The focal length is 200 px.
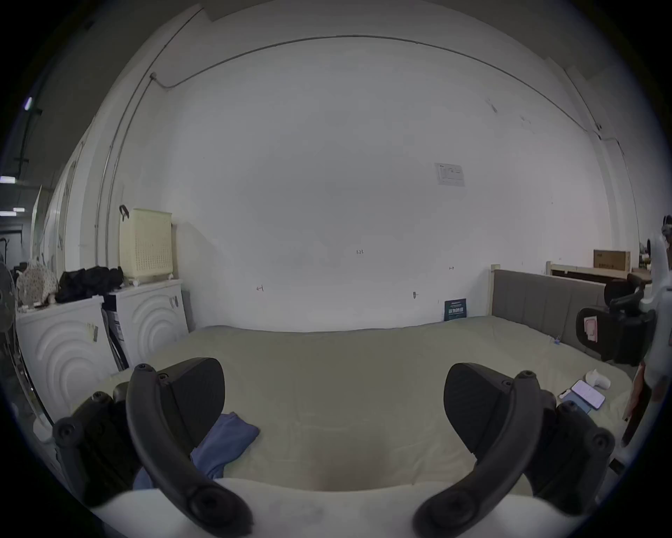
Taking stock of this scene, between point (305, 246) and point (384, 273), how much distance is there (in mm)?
504

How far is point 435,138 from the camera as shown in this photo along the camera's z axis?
109.7 cm

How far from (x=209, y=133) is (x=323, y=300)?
158.3 centimetres

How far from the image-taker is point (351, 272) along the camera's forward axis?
46.56 inches

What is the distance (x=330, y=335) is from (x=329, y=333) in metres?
0.039

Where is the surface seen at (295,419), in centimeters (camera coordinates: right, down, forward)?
(-11.4, 41.6, 44.2)

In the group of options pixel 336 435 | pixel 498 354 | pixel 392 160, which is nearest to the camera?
pixel 336 435

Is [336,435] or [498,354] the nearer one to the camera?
[336,435]

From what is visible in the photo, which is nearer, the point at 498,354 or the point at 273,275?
the point at 498,354

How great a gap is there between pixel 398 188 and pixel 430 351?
944 mm

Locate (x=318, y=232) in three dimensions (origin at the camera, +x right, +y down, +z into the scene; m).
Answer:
(-0.108, -0.222, 1.171)

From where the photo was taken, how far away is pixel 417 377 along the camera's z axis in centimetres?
61.0

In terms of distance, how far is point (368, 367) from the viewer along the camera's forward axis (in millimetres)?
717

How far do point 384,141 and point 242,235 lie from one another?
112.0 centimetres

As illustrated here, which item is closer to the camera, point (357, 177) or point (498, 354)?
point (498, 354)

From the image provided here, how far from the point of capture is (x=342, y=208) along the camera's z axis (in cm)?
115.6

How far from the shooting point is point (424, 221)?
1.150 m

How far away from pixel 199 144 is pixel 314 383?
1816mm

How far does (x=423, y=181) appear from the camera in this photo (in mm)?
1130

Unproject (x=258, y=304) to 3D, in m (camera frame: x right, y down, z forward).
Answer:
(-0.506, 0.228, 1.215)

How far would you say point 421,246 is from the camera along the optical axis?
116.2 cm

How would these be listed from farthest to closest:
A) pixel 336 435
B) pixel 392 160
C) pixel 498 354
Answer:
pixel 392 160 → pixel 498 354 → pixel 336 435

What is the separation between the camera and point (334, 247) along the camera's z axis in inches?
46.25
